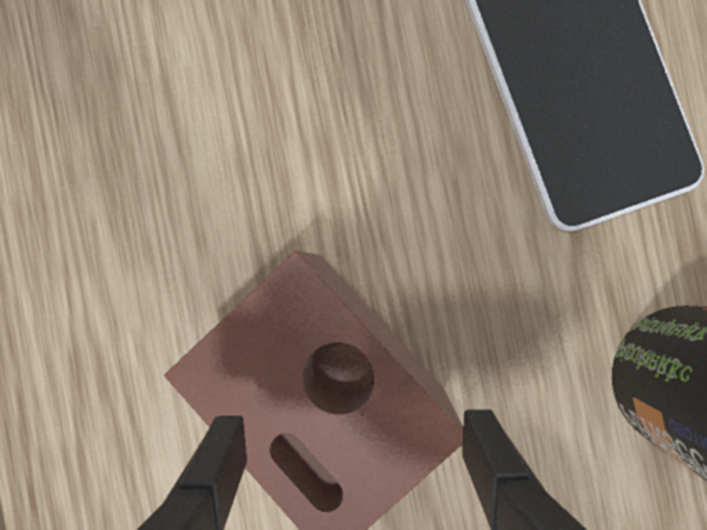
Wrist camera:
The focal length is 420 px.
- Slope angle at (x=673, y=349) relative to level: 89 degrees
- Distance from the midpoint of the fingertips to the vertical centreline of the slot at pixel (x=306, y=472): 0.04 metres
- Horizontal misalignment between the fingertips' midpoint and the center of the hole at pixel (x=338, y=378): 0.01 metres
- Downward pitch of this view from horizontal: 86 degrees
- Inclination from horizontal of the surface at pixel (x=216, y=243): 0 degrees
